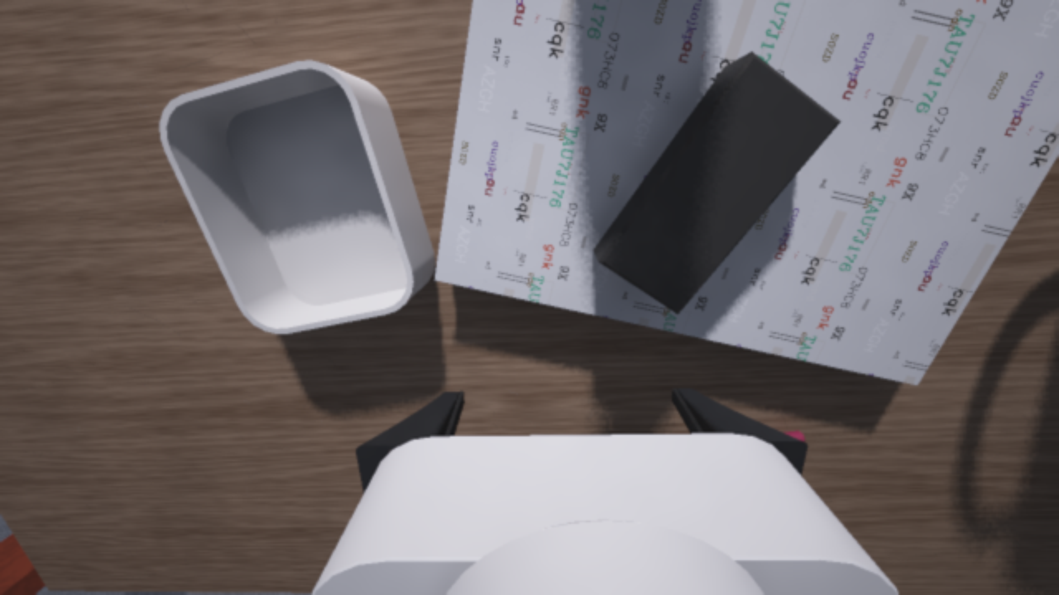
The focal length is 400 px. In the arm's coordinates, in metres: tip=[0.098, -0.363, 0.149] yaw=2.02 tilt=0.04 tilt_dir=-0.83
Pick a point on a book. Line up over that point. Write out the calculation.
Book: at (836, 232)
Spot straight below the gripper: (564, 338)
Gap right in the picture ≈ 0.108 m
Gap up in the picture ≈ 0.057 m
Picture right, in the arm's axes = (cos(yaw), sin(yaw)) = (cos(2.02), sin(2.02)) = (-0.434, 0.901)
Picture up, in the arm's axes = (-sin(yaw), cos(yaw)) = (-0.901, -0.434)
Move = gap right × picture right + gap up × picture up = 0.108 × (-0.434, 0.901) + 0.057 × (-0.901, -0.434) = (-0.098, 0.073) m
Target = tip + move = (0.098, -0.363) + (-0.098, 0.073) = (0.000, -0.290) m
Length of the move = √((-0.098)² + 0.073²) = 0.122 m
Lined up to begin with (within 0.02 m)? 0.122 ≥ 0.02, so no
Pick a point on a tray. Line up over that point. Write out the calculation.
Tray: at (301, 195)
Spot straight below the gripper: (564, 338)
Gap right in the picture ≈ -0.121 m
Gap up in the picture ≈ 0.074 m
Picture right, in the arm's axes = (cos(yaw), sin(yaw)) = (cos(2.02), sin(2.02)) = (-0.434, 0.901)
Picture up, in the arm's axes = (-sin(yaw), cos(yaw)) = (-0.901, -0.434)
Move = gap right × picture right + gap up × picture up = -0.121 × (-0.434, 0.901) + 0.074 × (-0.901, -0.434) = (-0.014, -0.141) m
Target = tip + move = (0.098, -0.363) + (-0.014, -0.141) = (0.084, -0.504) m
Length of the move = √((-0.014)² + (-0.141)²) = 0.142 m
Lined up to begin with (within 0.02 m)? 0.142 ≥ 0.02, so no
